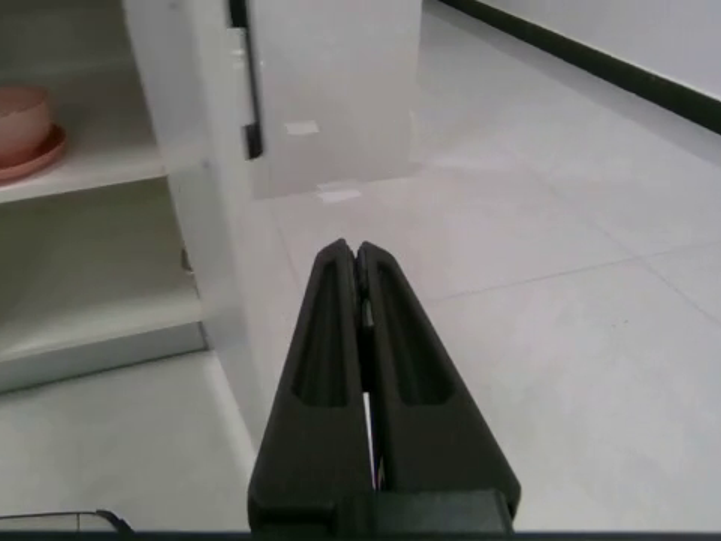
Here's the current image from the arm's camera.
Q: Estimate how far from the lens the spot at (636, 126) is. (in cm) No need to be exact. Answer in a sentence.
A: Along the camera's viewing axis, the spot at (636, 126) is 149 cm out.
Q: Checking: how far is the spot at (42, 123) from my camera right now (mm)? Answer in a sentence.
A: From where the picture was taken, the spot at (42, 123) is about 616 mm away.
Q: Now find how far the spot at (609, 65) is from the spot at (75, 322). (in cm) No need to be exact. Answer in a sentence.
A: The segment joining the spot at (75, 322) and the spot at (609, 65) has a length of 185 cm.
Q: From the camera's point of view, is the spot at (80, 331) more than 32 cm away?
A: yes
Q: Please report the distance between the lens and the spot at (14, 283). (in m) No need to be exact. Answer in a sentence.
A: The distance from the camera to the spot at (14, 283) is 0.82 m.
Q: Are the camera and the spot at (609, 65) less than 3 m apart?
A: yes
